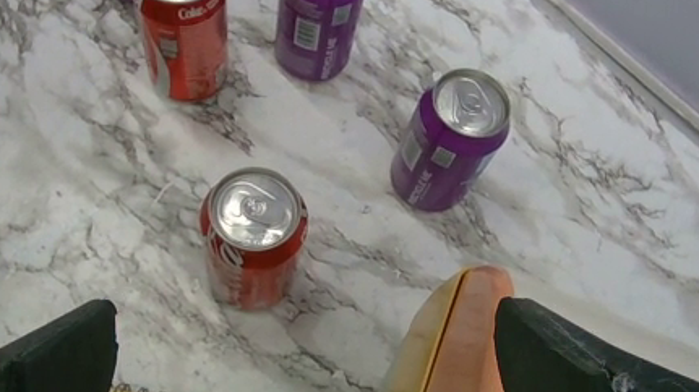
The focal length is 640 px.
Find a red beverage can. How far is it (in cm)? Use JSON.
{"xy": [252, 213], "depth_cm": 37.1}
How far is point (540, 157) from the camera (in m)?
0.555
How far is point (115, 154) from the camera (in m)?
0.500
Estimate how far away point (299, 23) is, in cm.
48.2
